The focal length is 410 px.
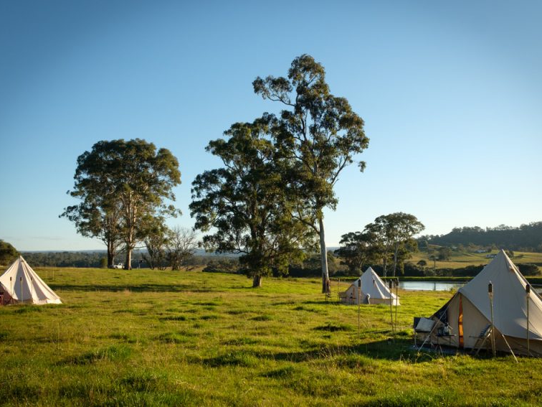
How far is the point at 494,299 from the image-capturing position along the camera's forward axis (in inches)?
515

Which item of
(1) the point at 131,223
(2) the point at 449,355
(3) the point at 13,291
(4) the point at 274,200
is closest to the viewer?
(2) the point at 449,355

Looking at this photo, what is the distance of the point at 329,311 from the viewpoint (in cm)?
2143

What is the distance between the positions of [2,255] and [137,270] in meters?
20.9

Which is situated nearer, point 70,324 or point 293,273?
point 70,324

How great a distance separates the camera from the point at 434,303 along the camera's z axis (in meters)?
27.6

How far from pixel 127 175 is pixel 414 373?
46.2 metres

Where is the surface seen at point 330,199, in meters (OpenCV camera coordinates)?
(4.83, -0.36, 33.25)

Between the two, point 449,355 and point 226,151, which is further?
point 226,151

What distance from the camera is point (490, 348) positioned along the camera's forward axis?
1249cm

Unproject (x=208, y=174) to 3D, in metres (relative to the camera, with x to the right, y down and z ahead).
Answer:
(-5.99, -2.82, 39.17)

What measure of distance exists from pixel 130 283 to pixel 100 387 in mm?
31677

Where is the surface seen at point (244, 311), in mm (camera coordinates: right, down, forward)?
(-1332, 5472, 20831)

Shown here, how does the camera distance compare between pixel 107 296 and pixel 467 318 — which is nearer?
pixel 467 318

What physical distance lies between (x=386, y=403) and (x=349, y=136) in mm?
30598

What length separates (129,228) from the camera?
5082 centimetres

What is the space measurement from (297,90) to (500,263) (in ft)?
89.0

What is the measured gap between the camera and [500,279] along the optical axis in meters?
13.5

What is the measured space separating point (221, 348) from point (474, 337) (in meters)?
7.88

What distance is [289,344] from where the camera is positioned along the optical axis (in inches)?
493

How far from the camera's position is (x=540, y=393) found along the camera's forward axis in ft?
26.4

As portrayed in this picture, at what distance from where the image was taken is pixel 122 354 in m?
10.1

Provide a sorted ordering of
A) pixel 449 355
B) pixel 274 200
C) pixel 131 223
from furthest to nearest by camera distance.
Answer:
pixel 131 223, pixel 274 200, pixel 449 355
